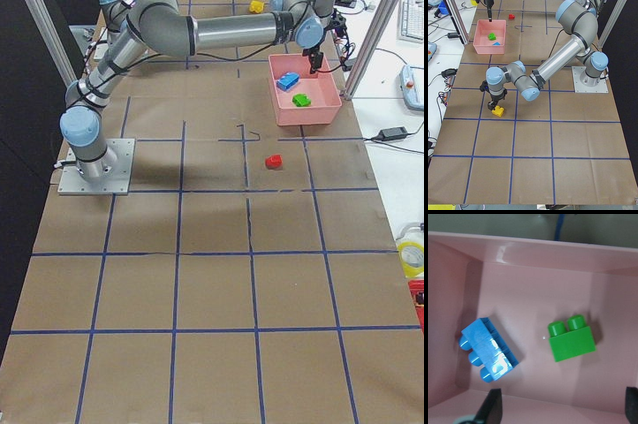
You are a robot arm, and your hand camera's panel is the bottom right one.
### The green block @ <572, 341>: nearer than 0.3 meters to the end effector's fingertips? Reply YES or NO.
YES

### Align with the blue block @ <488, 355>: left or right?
left

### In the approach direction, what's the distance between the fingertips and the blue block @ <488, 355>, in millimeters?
154

